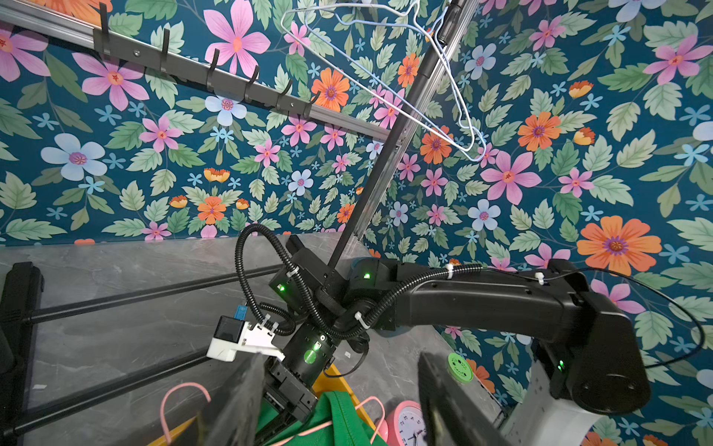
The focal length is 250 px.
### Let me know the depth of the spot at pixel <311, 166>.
77.9 cm

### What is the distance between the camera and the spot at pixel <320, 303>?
32.1 cm

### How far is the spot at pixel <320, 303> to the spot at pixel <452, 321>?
15.8 cm

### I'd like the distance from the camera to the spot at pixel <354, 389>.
53.3 cm

